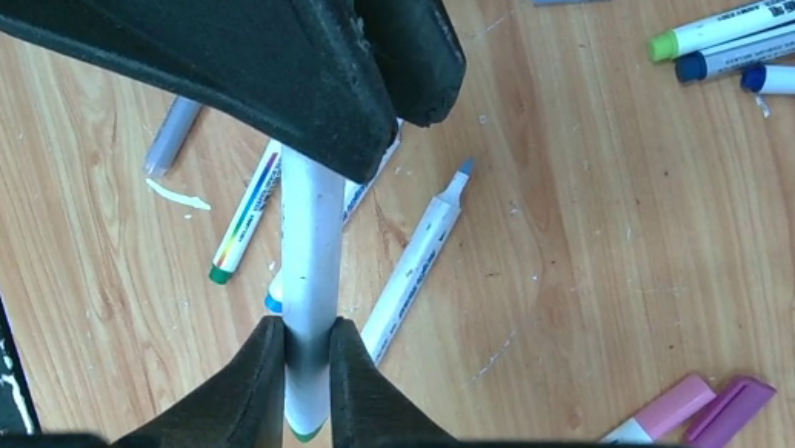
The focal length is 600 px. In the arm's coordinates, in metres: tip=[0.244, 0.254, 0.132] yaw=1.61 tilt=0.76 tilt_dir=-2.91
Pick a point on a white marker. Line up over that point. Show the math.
White marker: at (443, 210)
Going straight down, the gripper lands at: (367, 267)
Gap right in the picture ≈ 0.032 m
Gap up in the picture ≈ 0.027 m
Picture right, in the arm's axes = (cos(yaw), sin(yaw)) = (cos(1.61), sin(1.61)) = (-0.039, 0.999)
Picture up, in the arm's axes = (-sin(yaw), cos(yaw)) = (-0.999, -0.039)
Move = gap right · picture right + gap up · picture up = 0.032 · (-0.039, 0.999) + 0.027 · (-0.999, -0.039) = (-0.028, 0.031) m
New position = tip + move = (0.244, 0.254) + (-0.028, 0.031) = (0.216, 0.285) m
Distance to move = √((-0.028)² + 0.031²) = 0.042 m
Lined up already (within 0.02 m)? 0.042 ≥ 0.02, so no
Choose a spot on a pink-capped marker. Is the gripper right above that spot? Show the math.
Pink-capped marker: at (748, 394)
Going straight down, the gripper lands at: (367, 267)
Gap right in the picture ≈ 0.151 m
Gap up in the picture ≈ -0.044 m
Picture right, in the arm's axes = (cos(yaw), sin(yaw)) = (cos(1.61), sin(1.61)) = (-0.039, 0.999)
Picture up, in the arm's axes = (-sin(yaw), cos(yaw)) = (-0.999, -0.039)
Move = gap right · picture right + gap up · picture up = 0.151 · (-0.039, 0.999) + (-0.044) · (-0.999, -0.039) = (0.038, 0.153) m
New position = tip + move = (0.244, 0.254) + (0.038, 0.153) = (0.282, 0.407) m
Distance to move = √(0.038² + 0.153²) = 0.158 m
Lined up (within 0.02 m)? 0.158 ≥ 0.02, so no
